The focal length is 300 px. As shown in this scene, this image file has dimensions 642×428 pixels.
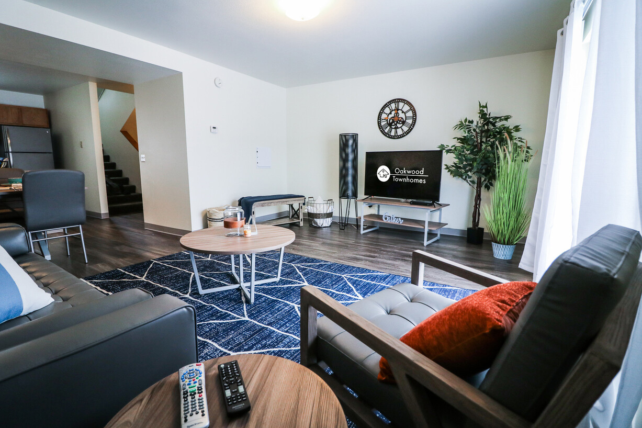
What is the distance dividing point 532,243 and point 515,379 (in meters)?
2.74

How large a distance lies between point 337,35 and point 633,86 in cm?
284

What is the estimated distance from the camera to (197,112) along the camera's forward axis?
13.7 feet

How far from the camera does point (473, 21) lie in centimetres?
296

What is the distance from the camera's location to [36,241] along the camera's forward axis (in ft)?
10.0

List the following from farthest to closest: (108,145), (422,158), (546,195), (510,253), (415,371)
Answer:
(108,145), (422,158), (510,253), (546,195), (415,371)

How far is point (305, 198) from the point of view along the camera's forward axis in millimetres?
5499

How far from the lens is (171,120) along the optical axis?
4182 millimetres

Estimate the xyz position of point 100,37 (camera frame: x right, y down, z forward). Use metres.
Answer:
(-2.31, -1.84, 3.12)

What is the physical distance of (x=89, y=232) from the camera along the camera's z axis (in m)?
4.53

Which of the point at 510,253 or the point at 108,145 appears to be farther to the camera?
the point at 108,145

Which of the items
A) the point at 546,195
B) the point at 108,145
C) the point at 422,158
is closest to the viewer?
the point at 546,195

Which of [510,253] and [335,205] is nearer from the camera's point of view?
[510,253]

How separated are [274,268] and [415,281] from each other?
5.55ft

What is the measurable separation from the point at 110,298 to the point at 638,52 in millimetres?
1903

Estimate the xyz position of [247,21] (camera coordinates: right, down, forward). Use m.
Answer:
(-0.74, -1.94, 3.00)

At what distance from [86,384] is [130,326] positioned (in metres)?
0.15

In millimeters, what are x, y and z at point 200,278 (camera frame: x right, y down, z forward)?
(-1118, 591, 2764)

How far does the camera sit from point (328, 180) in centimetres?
550

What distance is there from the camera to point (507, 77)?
389 centimetres

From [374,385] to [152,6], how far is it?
345 cm

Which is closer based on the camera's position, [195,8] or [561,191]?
[561,191]

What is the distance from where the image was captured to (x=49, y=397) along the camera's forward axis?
2.27ft
